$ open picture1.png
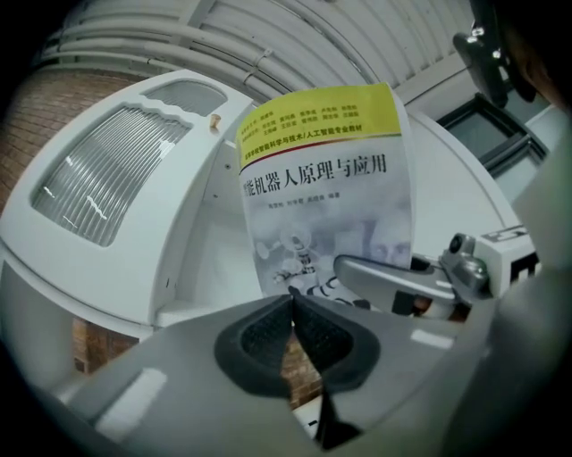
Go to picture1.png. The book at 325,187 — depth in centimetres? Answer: 12.2 centimeters.
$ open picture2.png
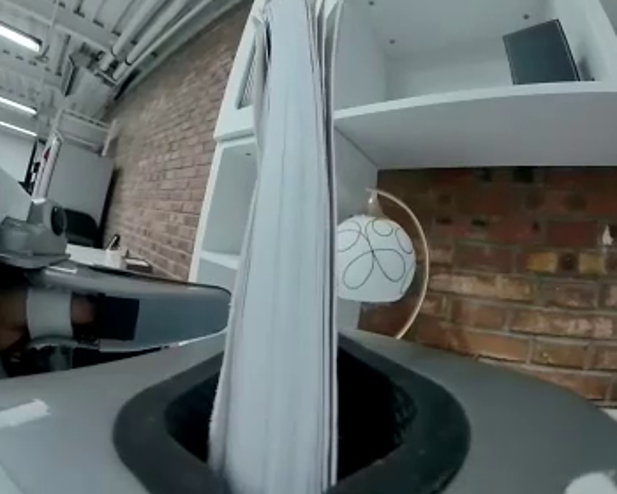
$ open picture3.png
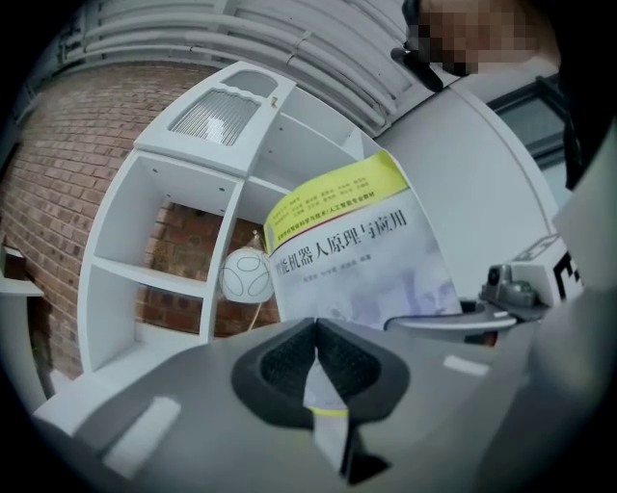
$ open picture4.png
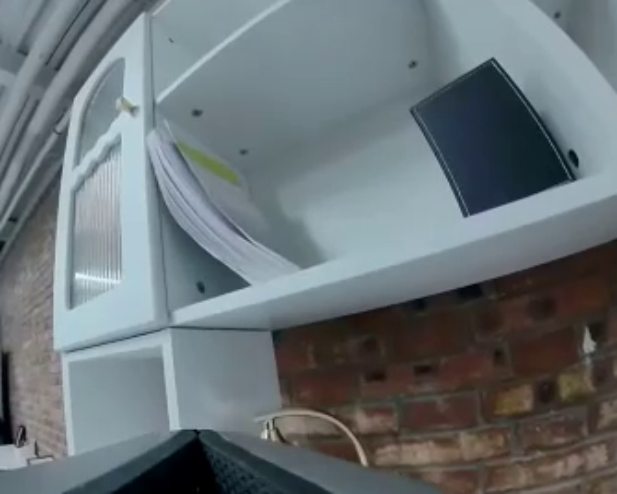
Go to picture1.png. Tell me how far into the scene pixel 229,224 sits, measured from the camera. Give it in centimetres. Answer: 43.4 centimeters.
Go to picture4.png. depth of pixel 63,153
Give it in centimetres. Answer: 128.7 centimeters.
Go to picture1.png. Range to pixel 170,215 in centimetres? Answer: 12.2 centimeters.
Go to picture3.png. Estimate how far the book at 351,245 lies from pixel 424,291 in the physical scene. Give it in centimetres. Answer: 7.3 centimeters.
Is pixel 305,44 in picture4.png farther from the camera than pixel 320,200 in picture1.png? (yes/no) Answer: Yes.
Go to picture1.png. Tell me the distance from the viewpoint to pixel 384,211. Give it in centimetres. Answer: 11.3 centimeters.
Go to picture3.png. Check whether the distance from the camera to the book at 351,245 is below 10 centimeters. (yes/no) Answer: No.
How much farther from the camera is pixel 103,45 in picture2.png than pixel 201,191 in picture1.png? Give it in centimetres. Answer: 158.1 centimeters.
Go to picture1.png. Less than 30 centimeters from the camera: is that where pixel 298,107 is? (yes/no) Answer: Yes.
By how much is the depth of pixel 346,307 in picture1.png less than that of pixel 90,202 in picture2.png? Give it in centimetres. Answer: 179.0 centimeters.
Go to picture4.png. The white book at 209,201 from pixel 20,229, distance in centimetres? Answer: 255.4 centimeters.
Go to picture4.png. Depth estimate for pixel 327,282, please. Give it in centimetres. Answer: 20.2 centimeters.
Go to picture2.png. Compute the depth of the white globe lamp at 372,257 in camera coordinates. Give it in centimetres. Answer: 33.0 centimeters.
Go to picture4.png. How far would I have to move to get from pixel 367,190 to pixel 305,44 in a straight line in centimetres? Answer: 22.7 centimeters.
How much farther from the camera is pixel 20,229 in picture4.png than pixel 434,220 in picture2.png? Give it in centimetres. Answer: 94.6 centimeters.
